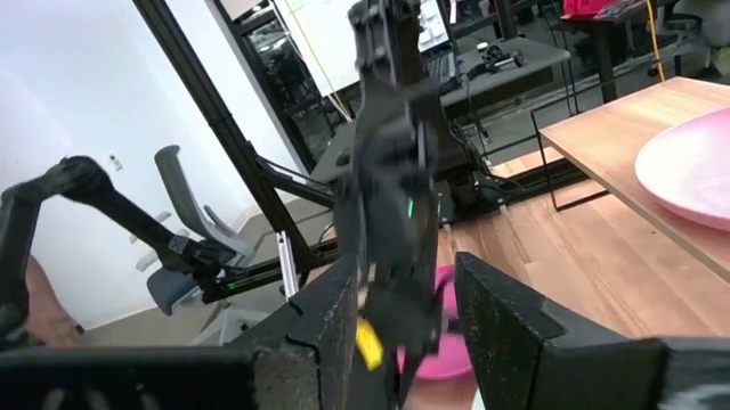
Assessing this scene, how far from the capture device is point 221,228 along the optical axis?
1.987 m

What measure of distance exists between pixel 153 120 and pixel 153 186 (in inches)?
19.93

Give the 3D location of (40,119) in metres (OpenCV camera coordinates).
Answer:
(-2.202, -0.572, 2.425)

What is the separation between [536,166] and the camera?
2.492 feet

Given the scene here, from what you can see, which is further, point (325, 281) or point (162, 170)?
point (162, 170)

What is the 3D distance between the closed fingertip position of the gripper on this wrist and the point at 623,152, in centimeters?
41.6

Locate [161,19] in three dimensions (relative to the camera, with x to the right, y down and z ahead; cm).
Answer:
(-33.8, -29.7, 58.6)

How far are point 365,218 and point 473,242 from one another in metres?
0.428

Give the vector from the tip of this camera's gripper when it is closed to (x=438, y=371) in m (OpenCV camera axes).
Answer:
(0.068, 0.180, 0.329)

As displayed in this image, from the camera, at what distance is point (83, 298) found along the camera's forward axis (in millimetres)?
3157

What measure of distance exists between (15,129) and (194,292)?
5.722 ft

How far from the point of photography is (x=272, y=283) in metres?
0.827

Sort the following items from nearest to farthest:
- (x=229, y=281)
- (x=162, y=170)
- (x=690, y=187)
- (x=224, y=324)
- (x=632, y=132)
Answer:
1. (x=690, y=187)
2. (x=632, y=132)
3. (x=229, y=281)
4. (x=162, y=170)
5. (x=224, y=324)

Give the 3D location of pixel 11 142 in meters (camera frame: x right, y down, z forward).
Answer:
(-2.326, -0.402, 2.362)

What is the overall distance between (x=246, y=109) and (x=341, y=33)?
1.101 meters

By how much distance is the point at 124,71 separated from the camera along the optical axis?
2668 millimetres

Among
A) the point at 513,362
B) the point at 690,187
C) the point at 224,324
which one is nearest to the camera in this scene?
the point at 513,362

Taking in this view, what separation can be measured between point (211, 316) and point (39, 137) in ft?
5.412

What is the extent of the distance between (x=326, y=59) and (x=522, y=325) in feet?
11.328

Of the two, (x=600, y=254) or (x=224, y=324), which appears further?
(x=224, y=324)

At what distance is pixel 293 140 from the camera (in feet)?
12.063

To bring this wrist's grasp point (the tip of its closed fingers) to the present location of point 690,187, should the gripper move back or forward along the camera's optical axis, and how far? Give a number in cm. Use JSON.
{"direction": "forward", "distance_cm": 19.3}

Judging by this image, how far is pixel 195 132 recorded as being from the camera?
3.005 meters

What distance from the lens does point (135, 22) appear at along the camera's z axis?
2.675 meters

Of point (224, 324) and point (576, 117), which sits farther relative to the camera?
point (224, 324)

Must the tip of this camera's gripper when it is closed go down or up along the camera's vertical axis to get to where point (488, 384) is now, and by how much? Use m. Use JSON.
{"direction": "down", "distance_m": 0.021}

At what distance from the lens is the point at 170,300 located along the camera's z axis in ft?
5.996
